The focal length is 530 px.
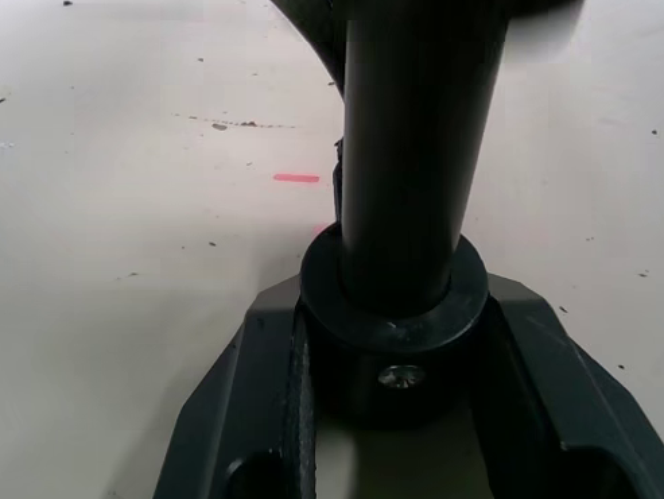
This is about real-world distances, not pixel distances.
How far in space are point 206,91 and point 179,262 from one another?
63 mm

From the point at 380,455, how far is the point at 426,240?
41 mm

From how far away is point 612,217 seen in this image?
123mm

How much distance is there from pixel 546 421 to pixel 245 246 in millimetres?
73

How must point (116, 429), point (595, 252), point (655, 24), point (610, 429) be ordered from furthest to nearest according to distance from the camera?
point (655, 24) → point (595, 252) → point (116, 429) → point (610, 429)

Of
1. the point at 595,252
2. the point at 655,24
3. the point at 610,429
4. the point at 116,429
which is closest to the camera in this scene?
the point at 610,429

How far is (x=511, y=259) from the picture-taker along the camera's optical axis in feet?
0.377

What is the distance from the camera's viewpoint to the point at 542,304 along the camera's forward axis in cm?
7.5

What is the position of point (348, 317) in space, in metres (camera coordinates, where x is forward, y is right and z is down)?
(0.074, 0.002, 0.009)

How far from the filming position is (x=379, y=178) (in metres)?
0.062

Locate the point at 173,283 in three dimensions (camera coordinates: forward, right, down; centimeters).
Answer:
(11.0, -3.3, 0.7)

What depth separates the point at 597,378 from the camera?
6.5 centimetres

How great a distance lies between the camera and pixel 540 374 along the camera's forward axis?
6.4 centimetres

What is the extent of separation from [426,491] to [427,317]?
31 millimetres

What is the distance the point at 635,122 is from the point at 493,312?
10.7cm

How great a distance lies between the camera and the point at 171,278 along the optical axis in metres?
0.110

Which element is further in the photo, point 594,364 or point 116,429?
point 116,429

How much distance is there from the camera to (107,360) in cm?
9.8

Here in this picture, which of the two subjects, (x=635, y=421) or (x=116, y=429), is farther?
(x=116, y=429)

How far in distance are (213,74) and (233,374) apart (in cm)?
11.6

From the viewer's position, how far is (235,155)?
136 mm

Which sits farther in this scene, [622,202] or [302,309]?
[622,202]

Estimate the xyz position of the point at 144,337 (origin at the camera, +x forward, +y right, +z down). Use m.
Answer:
(0.101, -0.036, 0.017)
